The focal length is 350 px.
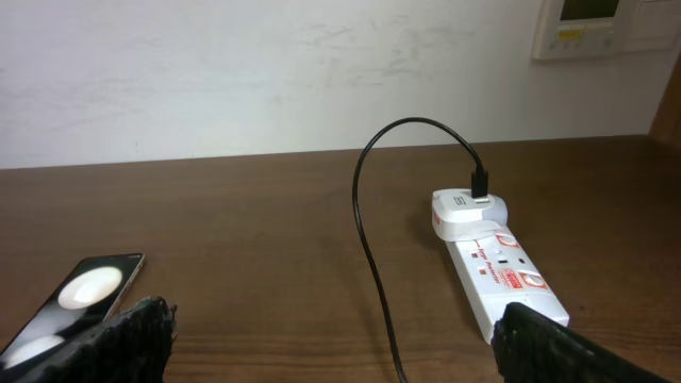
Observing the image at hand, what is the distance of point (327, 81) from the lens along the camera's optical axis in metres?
0.569

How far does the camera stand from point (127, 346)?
7.6 centimetres

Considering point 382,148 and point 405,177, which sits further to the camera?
point 382,148

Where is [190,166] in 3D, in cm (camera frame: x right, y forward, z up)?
(-25.5, 60.0, 4.1)

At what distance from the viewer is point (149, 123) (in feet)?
1.959

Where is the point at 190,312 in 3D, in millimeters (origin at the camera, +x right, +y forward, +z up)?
(-135, 316, -112)

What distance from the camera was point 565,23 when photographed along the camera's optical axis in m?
0.521

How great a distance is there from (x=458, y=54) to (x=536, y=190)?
0.808 ft

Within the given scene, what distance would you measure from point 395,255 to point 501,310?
0.401 feet

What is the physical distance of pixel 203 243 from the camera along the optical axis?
408 millimetres

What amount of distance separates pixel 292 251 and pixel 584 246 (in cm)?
31.6

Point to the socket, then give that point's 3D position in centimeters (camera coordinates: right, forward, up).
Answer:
(500, 270), at (14.5, 30.5, -7.1)

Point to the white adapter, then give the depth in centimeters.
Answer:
(466, 211), 33.5 centimeters

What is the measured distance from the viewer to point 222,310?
0.317 meters

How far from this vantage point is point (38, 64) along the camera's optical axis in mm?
547

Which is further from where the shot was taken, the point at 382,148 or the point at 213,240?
the point at 382,148

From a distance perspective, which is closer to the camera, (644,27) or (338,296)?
(338,296)

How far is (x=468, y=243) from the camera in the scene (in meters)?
0.340

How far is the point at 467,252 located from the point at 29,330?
40.3cm
